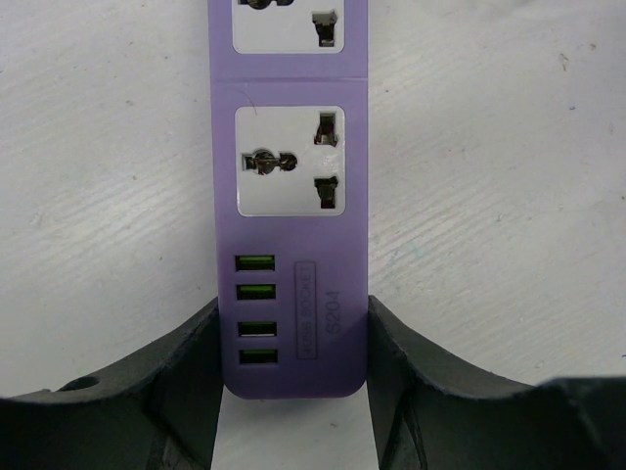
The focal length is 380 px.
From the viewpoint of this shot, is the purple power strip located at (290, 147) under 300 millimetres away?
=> Yes.
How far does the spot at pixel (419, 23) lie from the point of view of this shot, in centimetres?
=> Approximately 15.0 centimetres.
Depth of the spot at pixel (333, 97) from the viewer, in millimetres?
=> 117 millimetres or so.
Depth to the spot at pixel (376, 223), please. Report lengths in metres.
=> Roughly 0.156 metres.
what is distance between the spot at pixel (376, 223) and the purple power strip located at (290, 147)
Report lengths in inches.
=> Around 2.2 inches, point to point.
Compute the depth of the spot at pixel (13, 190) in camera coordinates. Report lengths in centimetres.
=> 13.6 centimetres, roughly.
